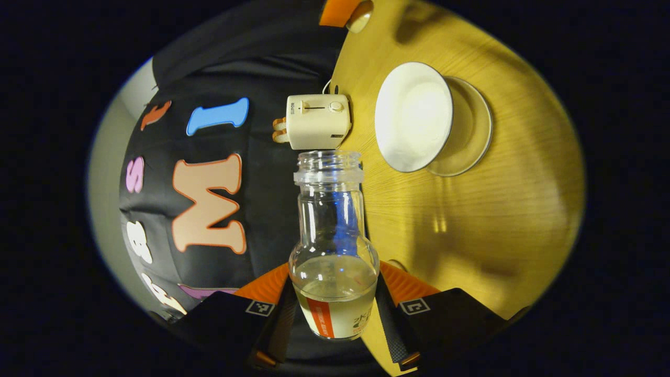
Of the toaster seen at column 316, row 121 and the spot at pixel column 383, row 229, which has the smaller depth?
spot at pixel column 383, row 229
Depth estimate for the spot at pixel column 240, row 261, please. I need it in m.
0.440
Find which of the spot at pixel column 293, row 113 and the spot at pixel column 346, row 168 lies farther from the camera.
spot at pixel column 293, row 113
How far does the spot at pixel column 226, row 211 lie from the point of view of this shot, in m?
0.448
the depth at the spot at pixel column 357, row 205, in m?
0.097
